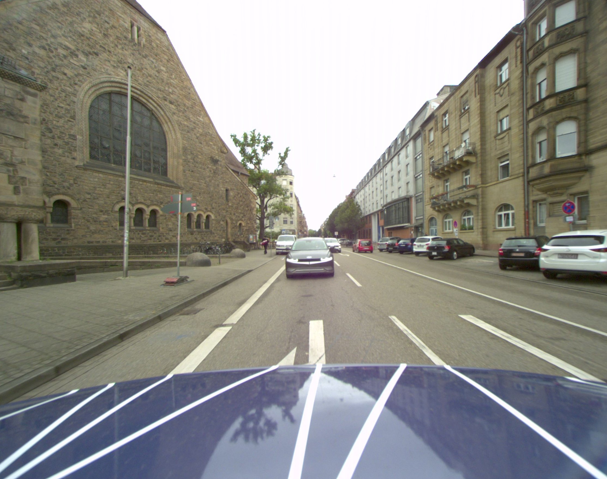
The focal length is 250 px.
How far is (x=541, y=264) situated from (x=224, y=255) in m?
21.4

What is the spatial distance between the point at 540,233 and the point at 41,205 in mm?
24729

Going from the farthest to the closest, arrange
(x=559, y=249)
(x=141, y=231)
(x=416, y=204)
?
1. (x=416, y=204)
2. (x=141, y=231)
3. (x=559, y=249)

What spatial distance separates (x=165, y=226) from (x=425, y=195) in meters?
29.0

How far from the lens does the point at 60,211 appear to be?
1553cm

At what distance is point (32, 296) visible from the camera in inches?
286

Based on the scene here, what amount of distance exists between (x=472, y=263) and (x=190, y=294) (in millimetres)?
15113

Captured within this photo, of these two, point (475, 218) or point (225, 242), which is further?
point (225, 242)

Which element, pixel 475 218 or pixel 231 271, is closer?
pixel 231 271

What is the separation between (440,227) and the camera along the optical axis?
26.5 m

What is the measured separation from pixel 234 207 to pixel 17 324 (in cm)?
2489

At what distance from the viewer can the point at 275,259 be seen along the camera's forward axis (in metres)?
20.3

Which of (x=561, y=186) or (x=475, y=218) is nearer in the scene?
(x=561, y=186)

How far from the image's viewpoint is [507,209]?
18844 millimetres

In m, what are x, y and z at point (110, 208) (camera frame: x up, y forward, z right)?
(2.04, 17.39, -12.71)

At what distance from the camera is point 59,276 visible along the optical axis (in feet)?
26.9

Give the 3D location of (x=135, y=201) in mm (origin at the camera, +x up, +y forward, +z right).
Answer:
(2769, 18813, -11986)

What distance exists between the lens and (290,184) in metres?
70.9

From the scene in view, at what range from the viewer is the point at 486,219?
1953 cm

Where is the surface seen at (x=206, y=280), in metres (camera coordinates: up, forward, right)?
(-1.59, 9.80, -3.68)

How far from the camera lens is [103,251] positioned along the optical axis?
1695 cm

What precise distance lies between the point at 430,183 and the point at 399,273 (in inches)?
898

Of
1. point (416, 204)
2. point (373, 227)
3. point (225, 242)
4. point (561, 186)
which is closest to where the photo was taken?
point (561, 186)
